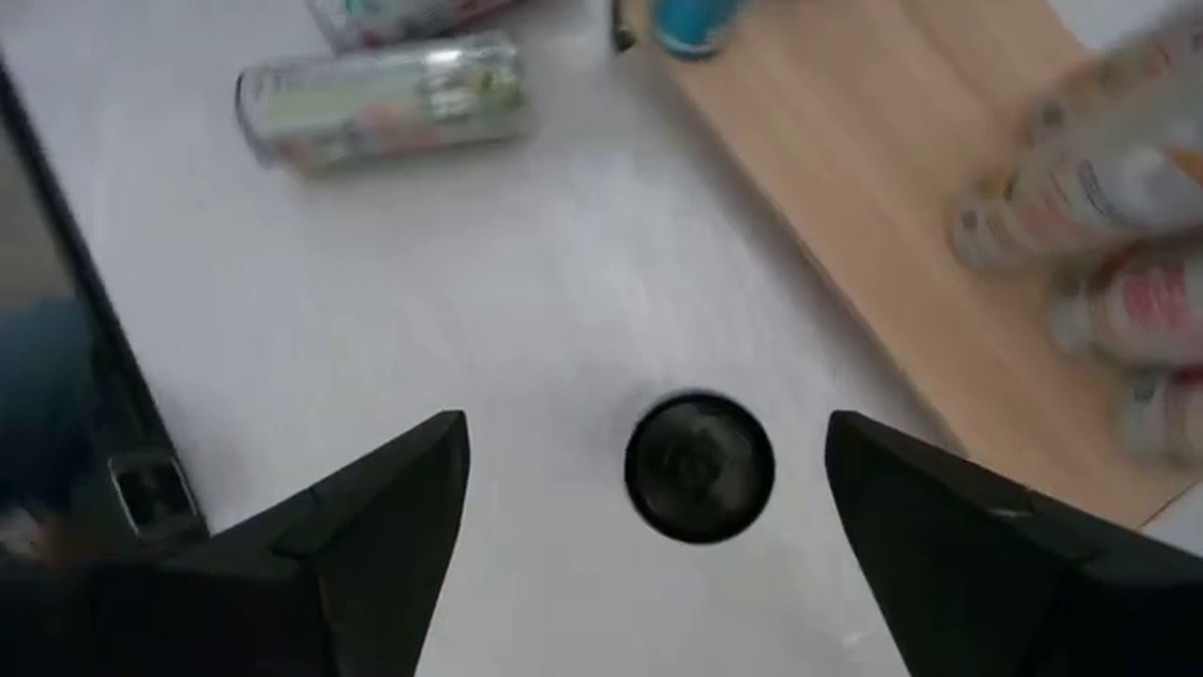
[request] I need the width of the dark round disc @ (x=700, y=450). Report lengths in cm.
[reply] 5.3cm
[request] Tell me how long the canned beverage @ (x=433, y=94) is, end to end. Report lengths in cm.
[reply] 16.3cm
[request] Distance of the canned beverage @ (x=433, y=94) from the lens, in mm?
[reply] 340mm
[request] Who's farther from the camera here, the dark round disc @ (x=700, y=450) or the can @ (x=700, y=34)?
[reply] the can
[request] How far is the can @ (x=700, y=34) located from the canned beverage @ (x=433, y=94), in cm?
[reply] 14.9cm
